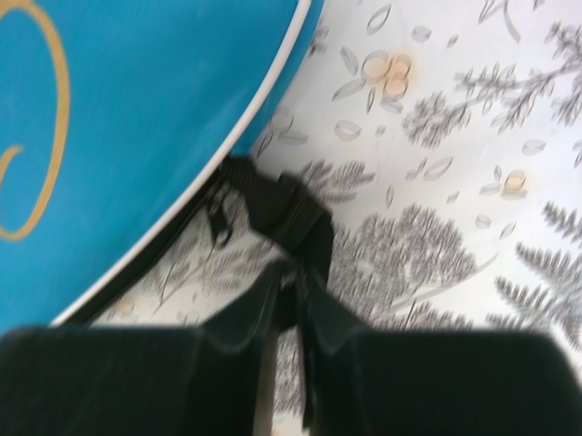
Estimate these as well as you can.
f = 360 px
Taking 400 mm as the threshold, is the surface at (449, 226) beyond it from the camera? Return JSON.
{"answer": false}
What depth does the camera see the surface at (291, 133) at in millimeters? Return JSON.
{"answer_mm": 128}
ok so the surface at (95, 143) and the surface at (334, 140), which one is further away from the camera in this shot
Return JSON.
{"answer": "surface at (334, 140)"}
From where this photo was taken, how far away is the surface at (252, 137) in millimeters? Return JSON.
{"answer_mm": 119}
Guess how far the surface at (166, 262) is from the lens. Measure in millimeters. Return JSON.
{"answer_mm": 149}
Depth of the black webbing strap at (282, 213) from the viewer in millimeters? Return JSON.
{"answer_mm": 127}
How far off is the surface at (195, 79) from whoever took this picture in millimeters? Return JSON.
{"answer_mm": 97}
